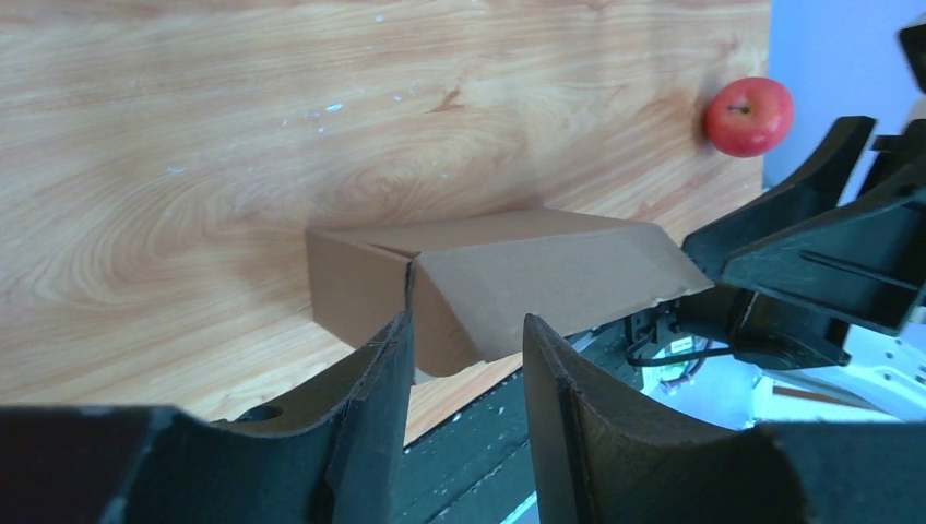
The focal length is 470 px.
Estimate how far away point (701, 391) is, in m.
0.61
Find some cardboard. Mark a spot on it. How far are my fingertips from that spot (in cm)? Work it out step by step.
Where the fingertips would meet: pixel (466, 322), depth ≈ 14.9 cm
Cardboard: pixel (577, 268), depth ≈ 20.9 cm
Forward = object depth - fingertip depth = 20.9 - 14.9 = 6.0 cm
Right of the fingertips ≈ 4.8 cm
Down from the fingertips ≈ -1.7 cm
Distance = sqrt(forward^2 + right^2 + down^2) = sqrt(6.0^2 + 4.8^2 + (-1.7)^2) = 7.9 cm
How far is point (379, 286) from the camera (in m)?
0.19
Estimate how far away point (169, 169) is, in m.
0.20
